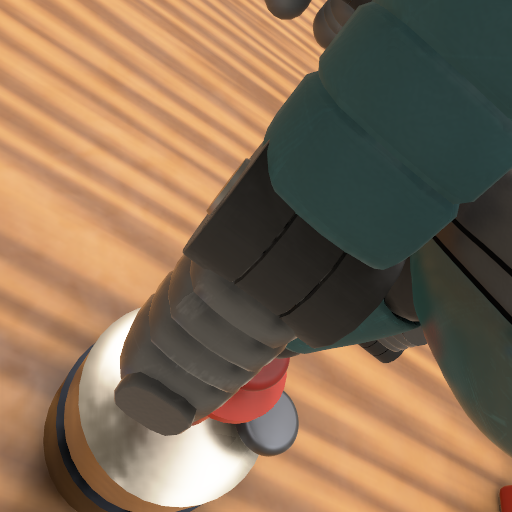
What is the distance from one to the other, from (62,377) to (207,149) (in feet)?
0.879

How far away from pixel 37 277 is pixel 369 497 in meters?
0.296

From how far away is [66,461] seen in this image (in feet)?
0.757

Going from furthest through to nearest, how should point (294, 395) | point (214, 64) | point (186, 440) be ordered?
point (214, 64), point (294, 395), point (186, 440)

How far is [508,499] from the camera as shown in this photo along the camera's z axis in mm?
412

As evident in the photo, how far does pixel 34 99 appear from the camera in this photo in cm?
38.9

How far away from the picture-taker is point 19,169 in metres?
0.348

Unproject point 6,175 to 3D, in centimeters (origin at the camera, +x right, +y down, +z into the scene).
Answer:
(-18.5, -6.0, 34.0)

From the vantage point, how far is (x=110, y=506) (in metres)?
0.230

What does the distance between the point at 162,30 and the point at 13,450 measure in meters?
0.466

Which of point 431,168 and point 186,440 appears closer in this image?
point 431,168

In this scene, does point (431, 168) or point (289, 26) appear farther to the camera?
point (289, 26)

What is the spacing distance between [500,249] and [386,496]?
362 mm

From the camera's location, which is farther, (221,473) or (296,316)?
(221,473)

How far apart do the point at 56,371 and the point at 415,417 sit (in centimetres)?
31.4

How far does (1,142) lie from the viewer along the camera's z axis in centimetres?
35.2

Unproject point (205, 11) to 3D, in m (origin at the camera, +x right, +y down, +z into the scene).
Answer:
(-0.067, -0.324, 0.607)

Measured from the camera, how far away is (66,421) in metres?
0.230

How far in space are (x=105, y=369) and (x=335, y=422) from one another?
22.2 centimetres

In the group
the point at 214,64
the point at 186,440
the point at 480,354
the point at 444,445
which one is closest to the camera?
the point at 480,354

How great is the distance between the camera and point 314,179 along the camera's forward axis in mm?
36

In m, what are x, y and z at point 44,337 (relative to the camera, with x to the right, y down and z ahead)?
(-0.136, 0.052, 0.295)

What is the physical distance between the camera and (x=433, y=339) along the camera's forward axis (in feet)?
0.250
